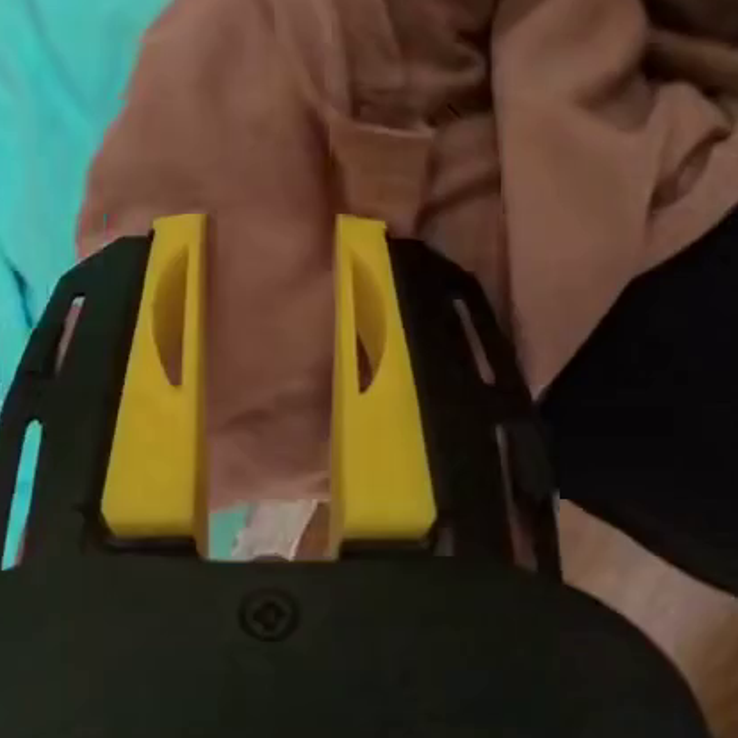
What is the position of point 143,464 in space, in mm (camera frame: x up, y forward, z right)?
(-15, 70, -32)

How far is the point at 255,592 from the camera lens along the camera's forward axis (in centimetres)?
5.6

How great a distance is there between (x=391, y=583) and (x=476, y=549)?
0.68 inches

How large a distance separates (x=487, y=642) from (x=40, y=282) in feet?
0.872

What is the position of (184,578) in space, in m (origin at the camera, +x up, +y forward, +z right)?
(-0.025, 0.055, -0.020)

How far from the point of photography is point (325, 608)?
2.20 inches

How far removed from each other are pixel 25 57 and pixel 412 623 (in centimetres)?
34.5

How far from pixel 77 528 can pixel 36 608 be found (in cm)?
1.4

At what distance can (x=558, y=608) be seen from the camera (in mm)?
59

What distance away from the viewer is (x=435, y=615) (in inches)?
2.24

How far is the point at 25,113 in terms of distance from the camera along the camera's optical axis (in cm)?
22.4

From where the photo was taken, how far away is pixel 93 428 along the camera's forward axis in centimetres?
7.1

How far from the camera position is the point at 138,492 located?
6.8cm

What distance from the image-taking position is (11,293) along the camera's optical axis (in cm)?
23.3

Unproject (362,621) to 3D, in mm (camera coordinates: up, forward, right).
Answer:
(-29, 56, 0)

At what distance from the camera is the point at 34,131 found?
22.2 centimetres
